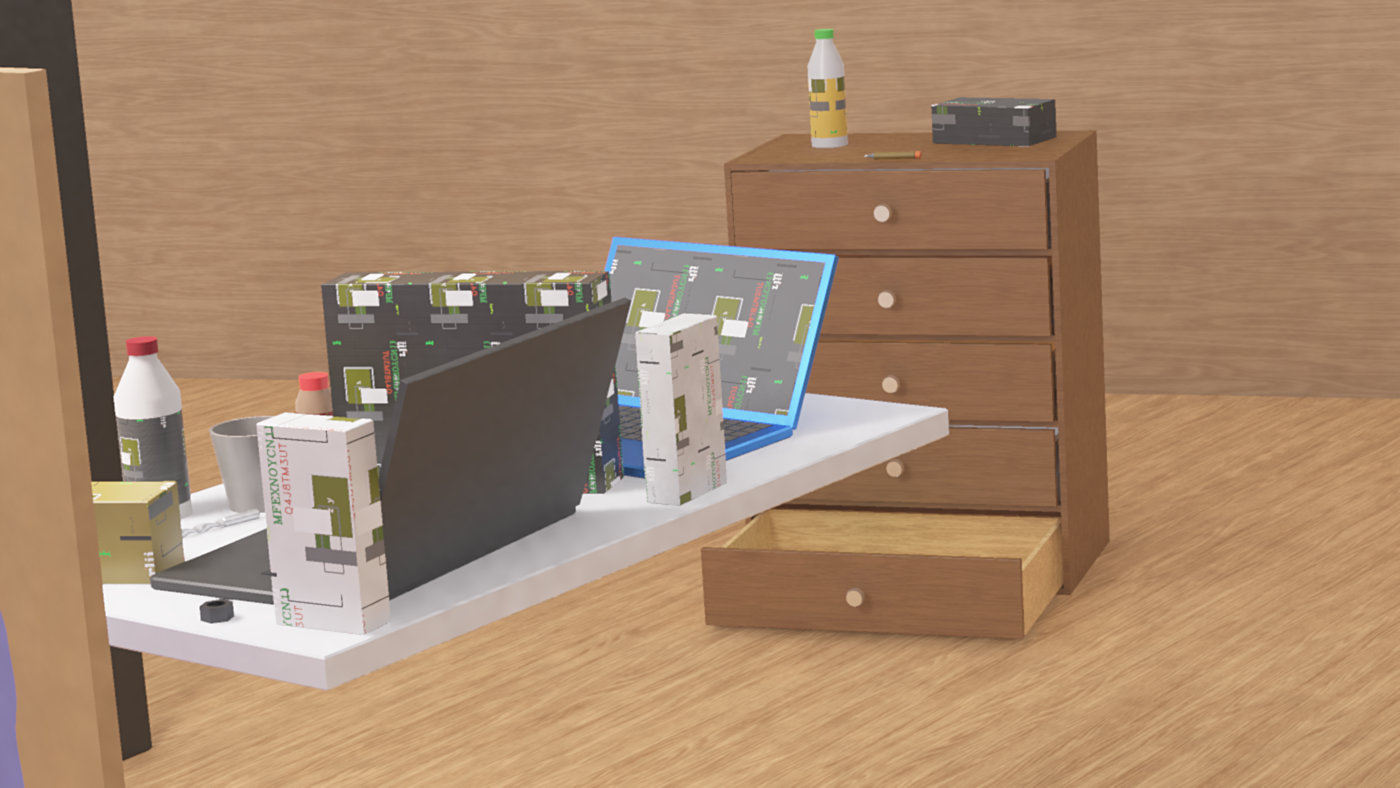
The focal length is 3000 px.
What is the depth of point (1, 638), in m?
2.300
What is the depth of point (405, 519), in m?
2.563
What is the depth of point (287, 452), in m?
2.499
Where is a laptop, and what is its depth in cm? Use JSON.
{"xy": [464, 459], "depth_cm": 261.0}
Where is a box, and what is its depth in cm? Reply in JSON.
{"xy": [324, 522], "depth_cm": 249.6}
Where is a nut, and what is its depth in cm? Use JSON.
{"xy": [216, 611], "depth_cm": 256.1}
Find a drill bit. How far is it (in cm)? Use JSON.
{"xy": [223, 522], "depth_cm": 286.9}
